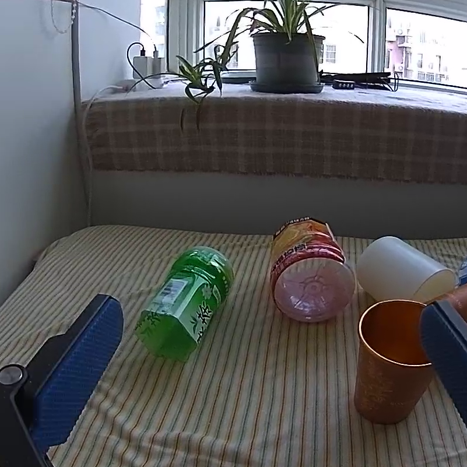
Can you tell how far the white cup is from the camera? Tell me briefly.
The depth is 348 mm.
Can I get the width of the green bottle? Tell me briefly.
Close to 52 mm.
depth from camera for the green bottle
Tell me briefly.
Around 278 mm.
